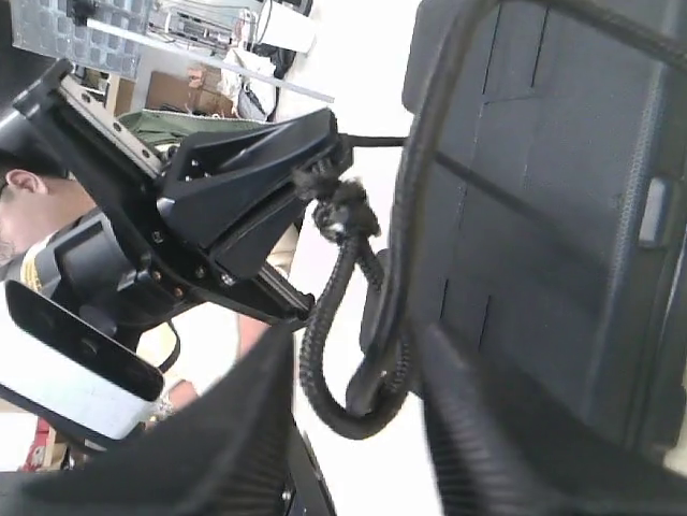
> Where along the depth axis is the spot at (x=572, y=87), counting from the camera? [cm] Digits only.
24.2
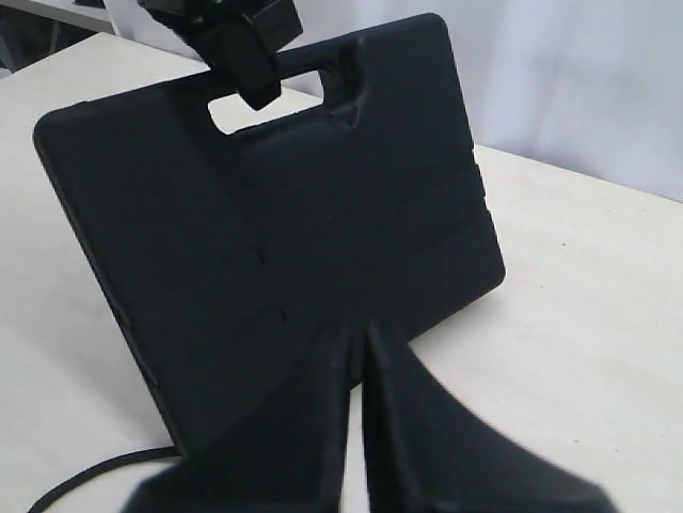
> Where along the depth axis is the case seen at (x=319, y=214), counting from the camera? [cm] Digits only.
31.3
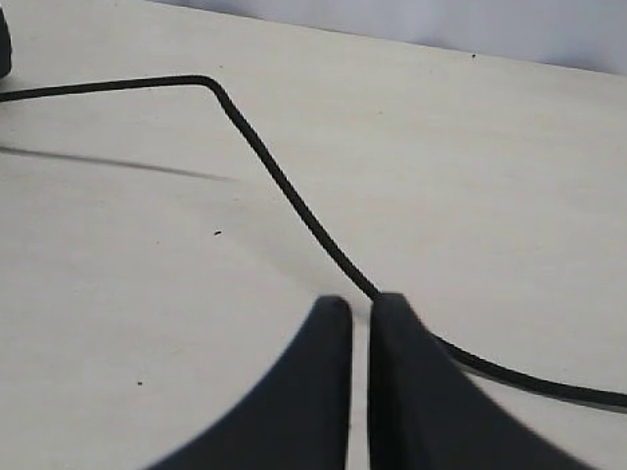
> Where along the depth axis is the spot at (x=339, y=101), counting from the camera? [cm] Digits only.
57.8
